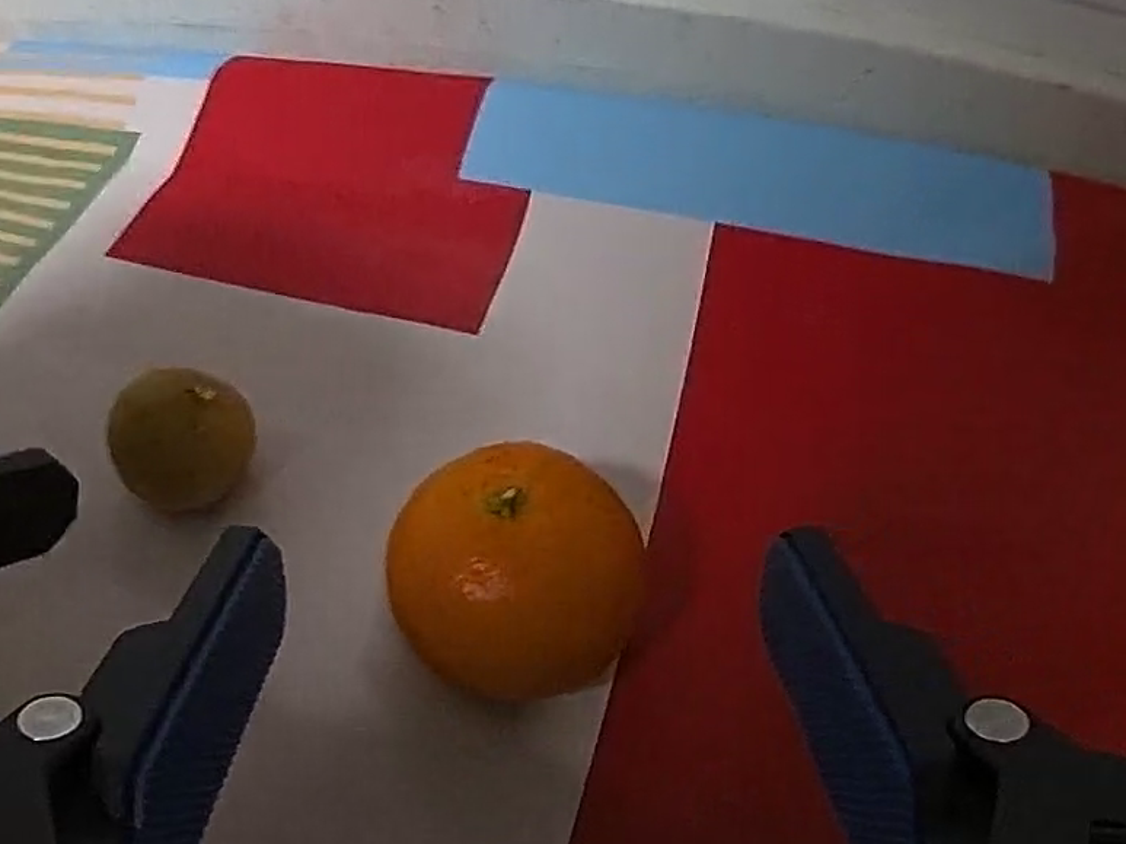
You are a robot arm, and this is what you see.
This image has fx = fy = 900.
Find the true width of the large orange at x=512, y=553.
1.6in.
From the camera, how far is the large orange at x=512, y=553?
5.0in.
